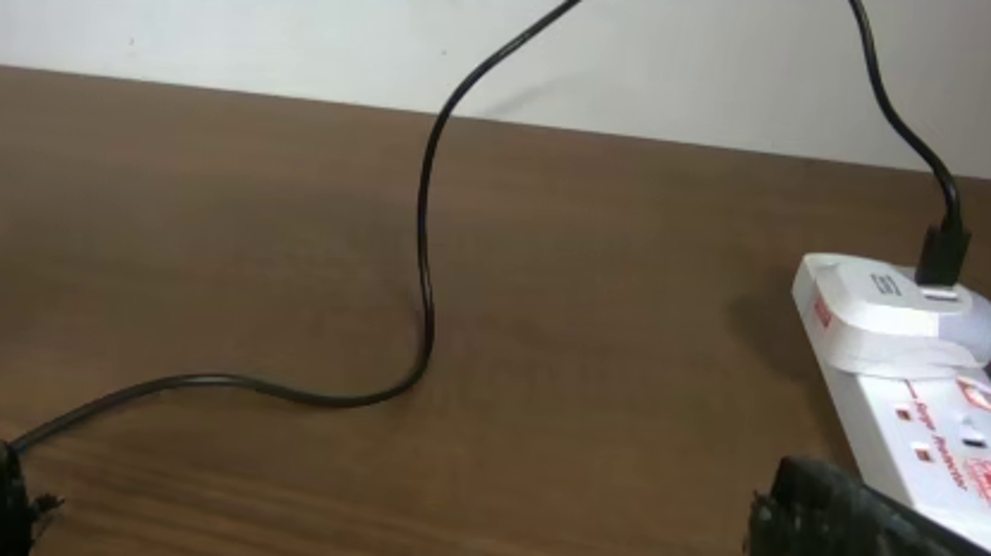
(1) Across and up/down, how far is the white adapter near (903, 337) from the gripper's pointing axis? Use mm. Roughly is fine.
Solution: Right 209 mm / down 114 mm.
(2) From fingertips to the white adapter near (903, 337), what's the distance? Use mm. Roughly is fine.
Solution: About 311 mm.
